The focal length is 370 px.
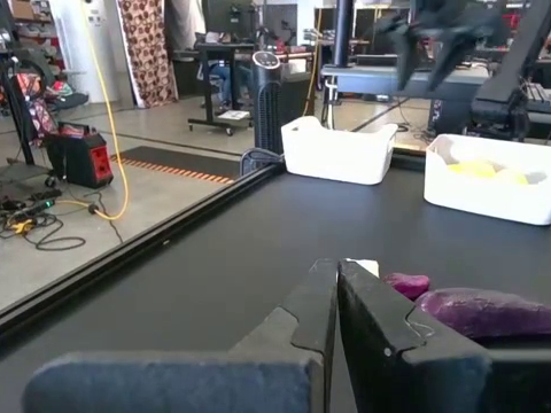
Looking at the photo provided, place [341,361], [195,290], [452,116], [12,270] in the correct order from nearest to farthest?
[341,361] < [195,290] < [452,116] < [12,270]

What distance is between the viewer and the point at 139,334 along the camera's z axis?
0.342 metres

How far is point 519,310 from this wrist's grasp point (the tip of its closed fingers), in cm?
26.4

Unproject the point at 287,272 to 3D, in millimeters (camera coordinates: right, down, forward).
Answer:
(14, 75, 420)

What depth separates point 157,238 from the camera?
1.563ft

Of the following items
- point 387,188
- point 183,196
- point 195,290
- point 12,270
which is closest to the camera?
point 195,290

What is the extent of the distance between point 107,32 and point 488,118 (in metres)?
5.305

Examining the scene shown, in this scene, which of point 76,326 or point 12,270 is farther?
point 12,270

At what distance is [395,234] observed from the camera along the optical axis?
0.490 meters

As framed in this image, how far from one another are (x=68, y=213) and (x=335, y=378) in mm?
2759

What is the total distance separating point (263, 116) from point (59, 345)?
4.892ft

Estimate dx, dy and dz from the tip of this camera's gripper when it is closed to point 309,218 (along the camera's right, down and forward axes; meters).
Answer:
(0.032, -0.003, 0.429)

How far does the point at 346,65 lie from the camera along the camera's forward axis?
1.156 m

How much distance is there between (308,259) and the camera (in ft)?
1.448

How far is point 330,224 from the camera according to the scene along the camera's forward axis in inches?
20.53

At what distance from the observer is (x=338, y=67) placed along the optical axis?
45.23 inches

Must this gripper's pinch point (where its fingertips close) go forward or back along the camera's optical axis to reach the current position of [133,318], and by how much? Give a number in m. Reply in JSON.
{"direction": "forward", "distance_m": 0.253}

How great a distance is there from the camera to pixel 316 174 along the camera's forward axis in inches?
26.75

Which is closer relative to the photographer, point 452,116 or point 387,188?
point 387,188

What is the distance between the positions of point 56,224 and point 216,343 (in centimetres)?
253.7

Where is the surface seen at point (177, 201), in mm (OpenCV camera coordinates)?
(-699, -37, 2731)

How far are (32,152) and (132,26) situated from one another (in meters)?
2.184

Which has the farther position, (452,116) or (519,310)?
(452,116)

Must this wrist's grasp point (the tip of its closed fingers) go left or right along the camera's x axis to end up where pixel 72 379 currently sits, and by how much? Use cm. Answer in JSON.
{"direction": "left", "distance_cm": 3.8}

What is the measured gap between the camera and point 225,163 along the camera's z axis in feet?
11.070

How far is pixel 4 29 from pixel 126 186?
4.045 feet

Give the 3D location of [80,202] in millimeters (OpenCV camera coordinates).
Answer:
(-1393, -29, 2771)
